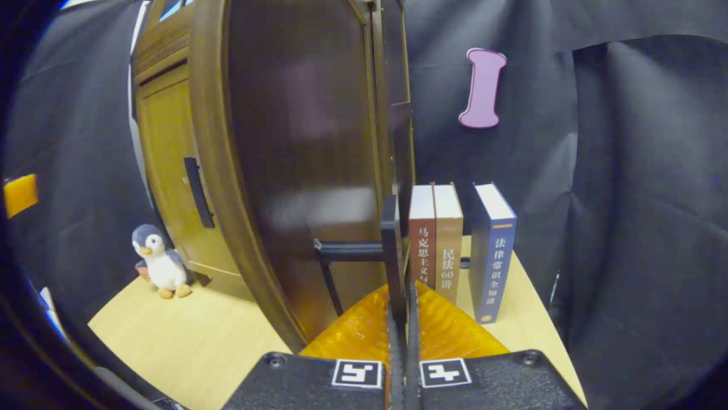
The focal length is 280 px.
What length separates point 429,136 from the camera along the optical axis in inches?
11.88

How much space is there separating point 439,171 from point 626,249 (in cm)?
24.5

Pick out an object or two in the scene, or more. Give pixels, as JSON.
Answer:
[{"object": "penguin", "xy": [159, 262]}]

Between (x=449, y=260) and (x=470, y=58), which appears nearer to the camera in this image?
(x=449, y=260)

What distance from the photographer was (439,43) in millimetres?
251

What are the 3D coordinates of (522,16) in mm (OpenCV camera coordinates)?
(200, -280, 220)

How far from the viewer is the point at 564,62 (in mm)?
221

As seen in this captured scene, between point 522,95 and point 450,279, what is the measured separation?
0.277 metres

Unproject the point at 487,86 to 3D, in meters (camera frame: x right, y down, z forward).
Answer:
(0.143, -0.157, 0.262)

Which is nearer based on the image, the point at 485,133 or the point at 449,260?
the point at 449,260

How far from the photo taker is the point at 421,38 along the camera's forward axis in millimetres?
251

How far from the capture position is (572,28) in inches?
7.01

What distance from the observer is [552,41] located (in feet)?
0.723

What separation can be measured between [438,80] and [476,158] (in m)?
0.118

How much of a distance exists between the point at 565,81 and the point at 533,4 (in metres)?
0.140

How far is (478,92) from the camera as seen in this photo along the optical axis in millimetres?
268

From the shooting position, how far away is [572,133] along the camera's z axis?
0.249 m
